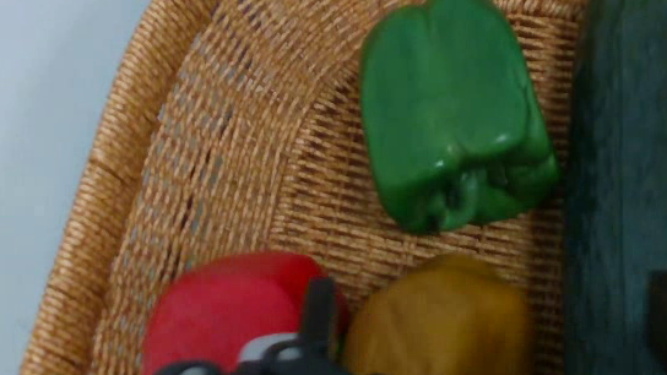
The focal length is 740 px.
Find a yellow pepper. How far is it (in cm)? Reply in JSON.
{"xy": [446, 331], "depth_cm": 23.1}
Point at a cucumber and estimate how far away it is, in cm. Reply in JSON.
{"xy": [627, 167], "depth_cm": 24.5}
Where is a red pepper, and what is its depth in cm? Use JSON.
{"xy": [215, 314], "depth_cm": 23.7}
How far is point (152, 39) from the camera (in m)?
0.28
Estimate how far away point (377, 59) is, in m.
0.27
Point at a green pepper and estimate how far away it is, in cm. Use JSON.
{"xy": [455, 107], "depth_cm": 24.8}
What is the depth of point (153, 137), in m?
0.28
